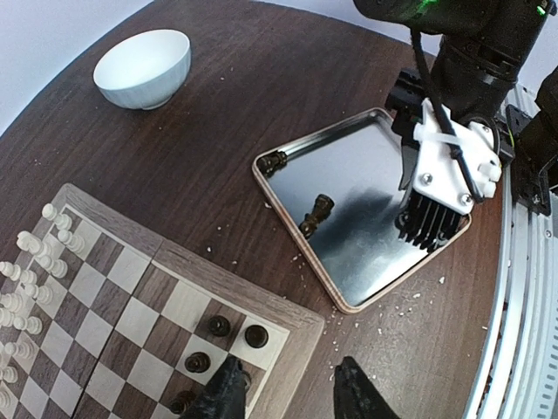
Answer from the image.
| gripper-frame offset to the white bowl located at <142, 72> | 19.1 cm to the left / 12.8 cm up / 30.0 cm forward. |
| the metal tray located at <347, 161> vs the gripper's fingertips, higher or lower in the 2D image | Higher. |
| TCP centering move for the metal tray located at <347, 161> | 5.9 cm to the right / 1.8 cm up. |
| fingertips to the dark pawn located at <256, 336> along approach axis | 7.9 cm. |
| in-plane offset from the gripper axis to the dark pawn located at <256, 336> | 2.3 cm to the left / 6.8 cm down. |
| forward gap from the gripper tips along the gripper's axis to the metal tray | 23.1 cm. |
